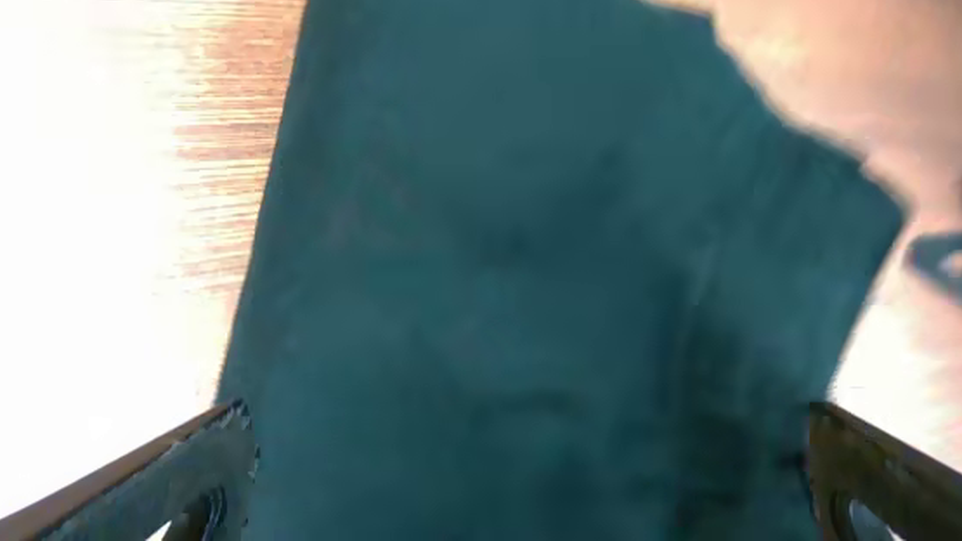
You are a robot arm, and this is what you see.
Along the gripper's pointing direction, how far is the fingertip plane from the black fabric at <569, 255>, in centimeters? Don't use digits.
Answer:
seventeen centimetres
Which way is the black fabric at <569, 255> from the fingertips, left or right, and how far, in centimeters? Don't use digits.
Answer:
right: two centimetres
